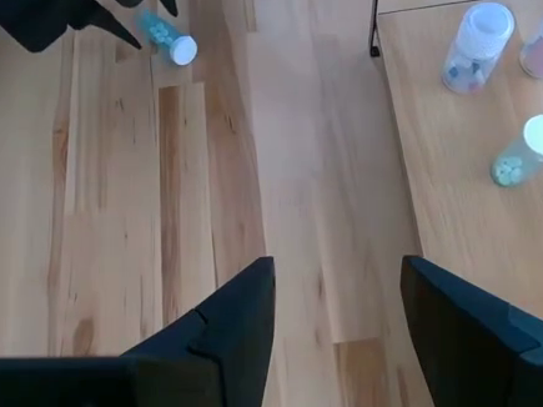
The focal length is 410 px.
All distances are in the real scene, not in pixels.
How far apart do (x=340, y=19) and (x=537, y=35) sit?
0.594ft

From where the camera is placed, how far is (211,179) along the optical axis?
36.1 cm

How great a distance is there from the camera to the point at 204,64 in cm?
39.7

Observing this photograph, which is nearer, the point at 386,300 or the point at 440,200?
the point at 440,200

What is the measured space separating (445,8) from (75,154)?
35.2 cm

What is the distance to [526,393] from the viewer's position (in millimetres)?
53

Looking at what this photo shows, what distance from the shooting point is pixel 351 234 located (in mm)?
329

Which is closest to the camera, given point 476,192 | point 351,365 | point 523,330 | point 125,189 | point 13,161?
point 523,330

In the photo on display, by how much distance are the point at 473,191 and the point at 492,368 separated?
0.24 metres

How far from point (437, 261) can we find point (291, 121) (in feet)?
0.58

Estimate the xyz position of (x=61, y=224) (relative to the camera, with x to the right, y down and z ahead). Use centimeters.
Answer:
(-18.3, 1.8, 37.0)

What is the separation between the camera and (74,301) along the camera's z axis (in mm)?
347

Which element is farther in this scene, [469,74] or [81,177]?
[81,177]

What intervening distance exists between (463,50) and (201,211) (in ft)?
0.78

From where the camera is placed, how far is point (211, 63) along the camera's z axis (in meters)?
0.40

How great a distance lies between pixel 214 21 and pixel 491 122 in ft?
0.92

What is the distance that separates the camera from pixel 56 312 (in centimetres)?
34.6

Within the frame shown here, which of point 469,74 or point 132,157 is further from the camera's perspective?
point 132,157

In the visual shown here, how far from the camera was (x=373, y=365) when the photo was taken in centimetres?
29.7

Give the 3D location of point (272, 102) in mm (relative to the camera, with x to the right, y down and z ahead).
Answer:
(2, -93, 374)

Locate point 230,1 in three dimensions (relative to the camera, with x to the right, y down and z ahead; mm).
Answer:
(-41, -206, 415)

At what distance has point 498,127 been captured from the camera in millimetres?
287

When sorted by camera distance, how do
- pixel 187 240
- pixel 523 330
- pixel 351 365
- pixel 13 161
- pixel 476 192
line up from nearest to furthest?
pixel 523 330 → pixel 476 192 → pixel 351 365 → pixel 187 240 → pixel 13 161
